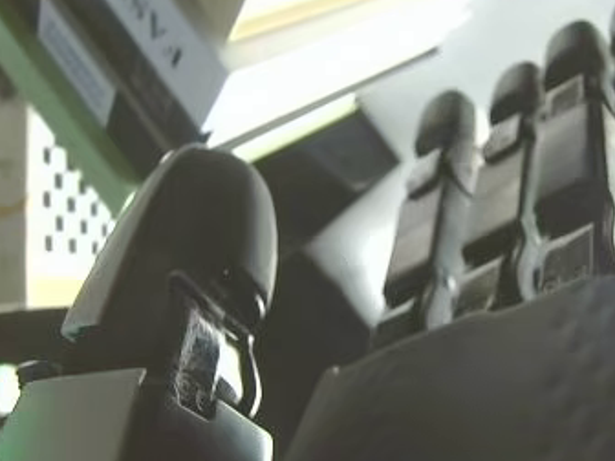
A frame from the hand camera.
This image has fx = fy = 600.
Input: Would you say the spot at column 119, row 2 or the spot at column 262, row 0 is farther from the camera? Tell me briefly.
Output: The more distant is the spot at column 119, row 2.
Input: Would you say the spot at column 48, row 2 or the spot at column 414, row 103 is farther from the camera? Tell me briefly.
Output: The more distant is the spot at column 414, row 103.
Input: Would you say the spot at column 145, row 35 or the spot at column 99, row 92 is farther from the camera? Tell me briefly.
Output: The more distant is the spot at column 99, row 92.
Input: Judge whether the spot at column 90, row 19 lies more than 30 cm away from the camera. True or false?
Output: false
